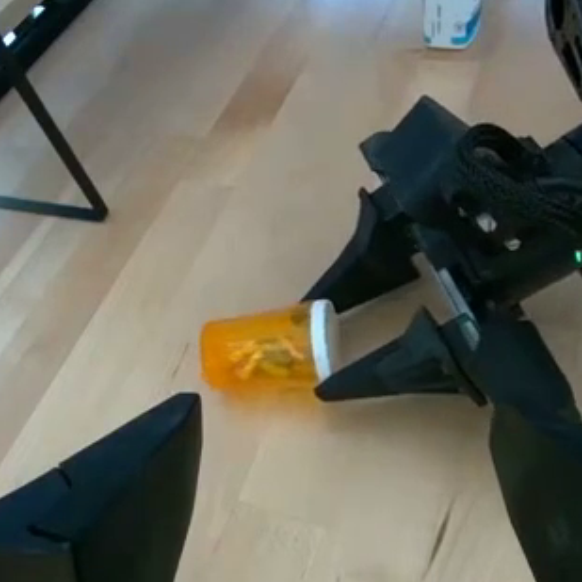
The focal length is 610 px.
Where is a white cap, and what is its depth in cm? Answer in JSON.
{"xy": [324, 319], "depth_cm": 30.1}
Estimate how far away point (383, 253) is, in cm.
32.0
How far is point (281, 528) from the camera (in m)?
0.289
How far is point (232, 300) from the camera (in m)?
0.376
